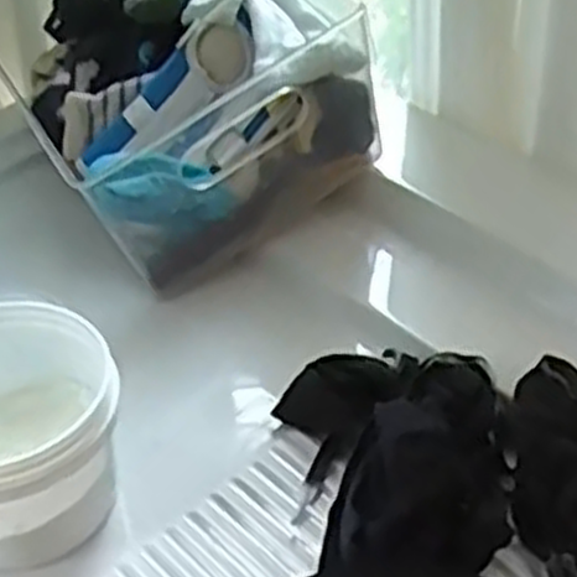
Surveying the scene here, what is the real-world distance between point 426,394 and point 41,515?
227 millimetres

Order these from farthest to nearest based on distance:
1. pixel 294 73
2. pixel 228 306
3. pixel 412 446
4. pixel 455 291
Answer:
pixel 455 291 > pixel 228 306 > pixel 294 73 > pixel 412 446

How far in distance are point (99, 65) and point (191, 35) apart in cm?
10.4

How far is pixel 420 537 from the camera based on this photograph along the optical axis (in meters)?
0.52

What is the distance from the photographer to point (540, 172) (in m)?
0.77

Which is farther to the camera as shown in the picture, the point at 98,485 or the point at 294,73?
the point at 294,73

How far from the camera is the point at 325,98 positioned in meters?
0.68

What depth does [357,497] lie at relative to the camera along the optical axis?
1.723ft

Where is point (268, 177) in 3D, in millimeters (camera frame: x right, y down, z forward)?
(-15, -79, 697)

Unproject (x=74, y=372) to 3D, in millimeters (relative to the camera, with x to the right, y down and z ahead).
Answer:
(-131, 51, 600)

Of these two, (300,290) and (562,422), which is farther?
(300,290)

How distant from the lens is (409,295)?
2.907 feet

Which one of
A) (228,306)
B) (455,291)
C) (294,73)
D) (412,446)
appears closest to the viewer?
(412,446)

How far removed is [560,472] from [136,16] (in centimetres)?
47.0

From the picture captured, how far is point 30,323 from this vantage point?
0.56m

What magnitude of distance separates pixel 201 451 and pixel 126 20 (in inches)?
13.66

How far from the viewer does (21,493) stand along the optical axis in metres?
0.49

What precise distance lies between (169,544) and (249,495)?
2.17 inches

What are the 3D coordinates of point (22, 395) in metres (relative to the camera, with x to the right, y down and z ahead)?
(-0.160, 0.065, 0.592)

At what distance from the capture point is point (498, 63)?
740 millimetres

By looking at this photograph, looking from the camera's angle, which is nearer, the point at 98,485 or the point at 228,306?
the point at 98,485

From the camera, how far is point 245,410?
31.33 inches

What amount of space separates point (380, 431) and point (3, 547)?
214 millimetres
